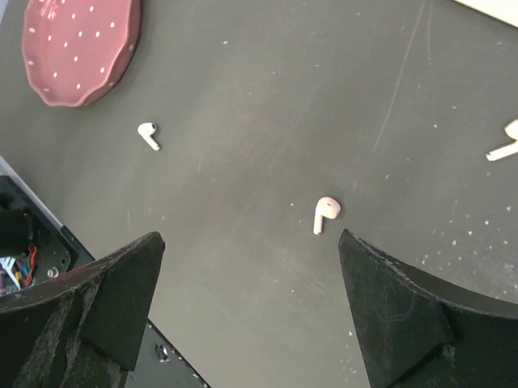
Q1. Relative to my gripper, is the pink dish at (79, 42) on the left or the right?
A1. Left.

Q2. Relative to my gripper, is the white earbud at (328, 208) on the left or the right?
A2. Right.

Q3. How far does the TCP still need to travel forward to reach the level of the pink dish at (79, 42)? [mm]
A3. 310 millimeters.

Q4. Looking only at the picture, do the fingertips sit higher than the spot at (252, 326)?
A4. Yes.

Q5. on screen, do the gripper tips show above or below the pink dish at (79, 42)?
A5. Below.

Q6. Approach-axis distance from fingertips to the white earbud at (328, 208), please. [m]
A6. 0.070 meters.

